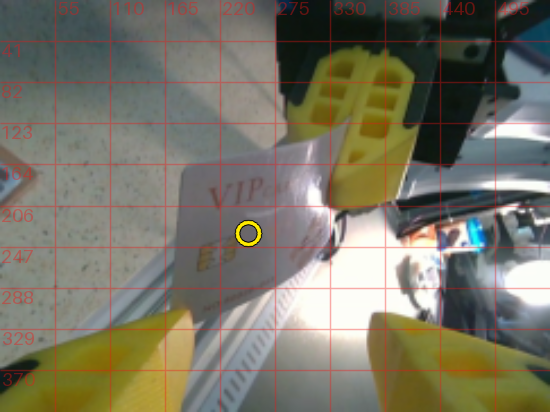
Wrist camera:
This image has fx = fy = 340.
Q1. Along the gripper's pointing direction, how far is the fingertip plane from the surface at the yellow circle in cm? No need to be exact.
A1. 1

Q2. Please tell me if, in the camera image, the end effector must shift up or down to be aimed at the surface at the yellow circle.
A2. up

